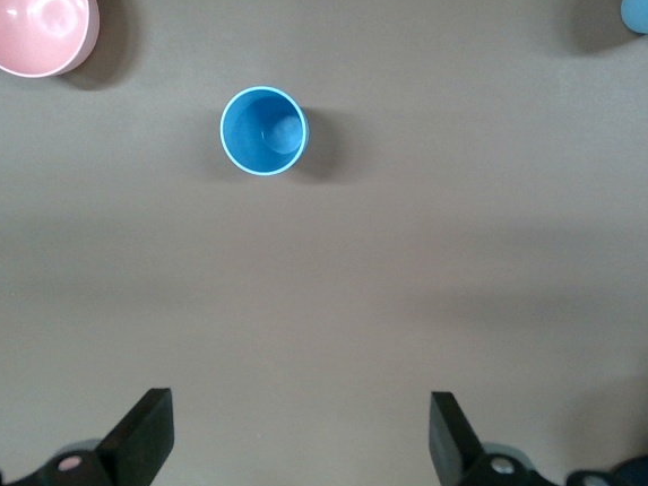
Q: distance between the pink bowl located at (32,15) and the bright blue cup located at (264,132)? 27.5 centimeters
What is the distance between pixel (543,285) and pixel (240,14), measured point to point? 46.3 centimeters
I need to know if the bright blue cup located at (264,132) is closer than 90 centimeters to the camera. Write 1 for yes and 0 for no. 1
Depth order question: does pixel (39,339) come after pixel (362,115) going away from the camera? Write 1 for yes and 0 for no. 1
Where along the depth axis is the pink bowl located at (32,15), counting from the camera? 47.4 centimeters
